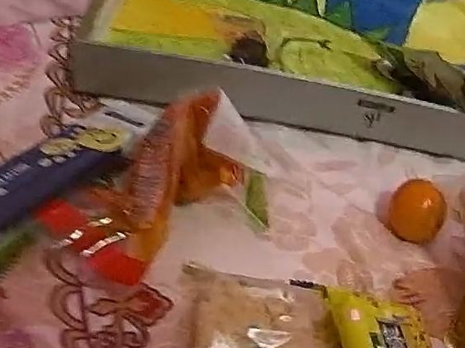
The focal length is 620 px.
From the viewpoint of this photo, the small orange fruit is 12 inches away.
